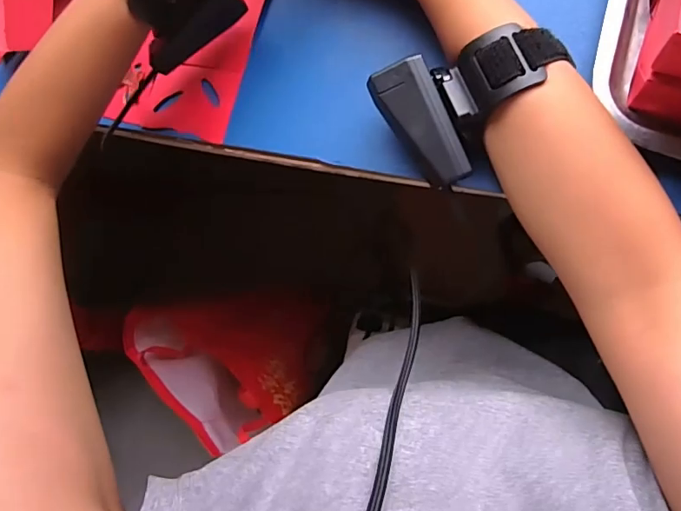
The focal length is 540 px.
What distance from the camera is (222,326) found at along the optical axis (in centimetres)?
94.9

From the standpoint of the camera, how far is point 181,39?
30.7cm

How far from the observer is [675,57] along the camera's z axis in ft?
0.641

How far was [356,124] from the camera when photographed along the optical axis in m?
0.317

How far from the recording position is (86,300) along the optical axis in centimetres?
96.5

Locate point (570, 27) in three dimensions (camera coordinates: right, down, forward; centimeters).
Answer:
(14.0, -13.8, 28.6)

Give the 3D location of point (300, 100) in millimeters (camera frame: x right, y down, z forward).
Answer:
(-26, -96, 327)

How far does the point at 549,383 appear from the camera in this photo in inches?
16.40

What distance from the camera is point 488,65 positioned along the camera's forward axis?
241 mm

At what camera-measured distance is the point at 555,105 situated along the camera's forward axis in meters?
0.237

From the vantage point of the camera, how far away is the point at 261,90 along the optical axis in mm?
334

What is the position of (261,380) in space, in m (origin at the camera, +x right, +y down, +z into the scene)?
(-0.133, 0.206, 0.858)
